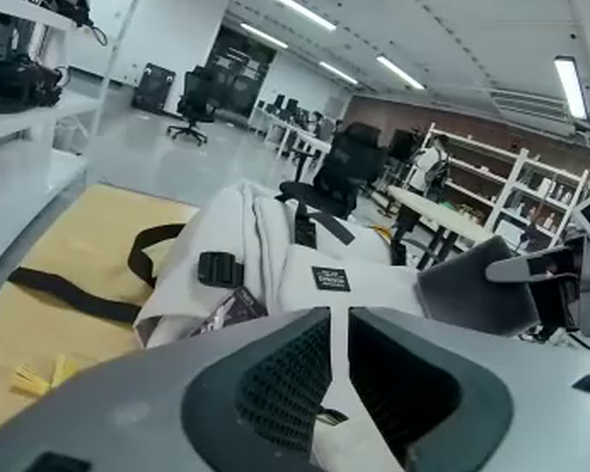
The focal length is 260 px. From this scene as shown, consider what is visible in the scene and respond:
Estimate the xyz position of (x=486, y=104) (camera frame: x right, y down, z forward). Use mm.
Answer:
(3424, -2256, 3445)

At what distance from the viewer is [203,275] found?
0.227m

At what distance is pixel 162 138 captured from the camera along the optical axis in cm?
327.6

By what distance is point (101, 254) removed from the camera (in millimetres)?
310

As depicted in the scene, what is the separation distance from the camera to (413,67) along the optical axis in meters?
3.818

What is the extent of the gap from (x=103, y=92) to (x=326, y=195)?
1875mm

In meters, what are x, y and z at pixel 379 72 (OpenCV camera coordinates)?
(1.632, -3.235, 4.270)

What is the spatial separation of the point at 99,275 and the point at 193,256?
5.92 inches

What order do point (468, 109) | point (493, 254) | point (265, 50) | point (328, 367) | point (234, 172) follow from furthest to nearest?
1. point (265, 50)
2. point (468, 109)
3. point (234, 172)
4. point (493, 254)
5. point (328, 367)

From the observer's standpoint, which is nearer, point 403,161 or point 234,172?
point 234,172

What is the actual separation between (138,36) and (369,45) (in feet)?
14.360

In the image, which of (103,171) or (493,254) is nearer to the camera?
(493,254)

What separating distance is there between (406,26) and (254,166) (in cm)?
308.7

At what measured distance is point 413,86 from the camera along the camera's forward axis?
4.119m

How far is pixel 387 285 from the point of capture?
32.2 centimetres

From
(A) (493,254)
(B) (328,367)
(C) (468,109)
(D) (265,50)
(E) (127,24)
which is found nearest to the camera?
(B) (328,367)

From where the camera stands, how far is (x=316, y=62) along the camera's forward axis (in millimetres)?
4538

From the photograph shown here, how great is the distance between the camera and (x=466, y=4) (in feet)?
5.459

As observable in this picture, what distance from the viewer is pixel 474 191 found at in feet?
12.014

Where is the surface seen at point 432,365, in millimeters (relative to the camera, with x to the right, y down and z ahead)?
(37, 38, 66)

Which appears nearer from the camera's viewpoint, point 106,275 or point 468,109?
point 106,275

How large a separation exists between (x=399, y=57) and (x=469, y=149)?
2.157 metres

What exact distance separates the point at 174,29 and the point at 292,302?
575.0 cm
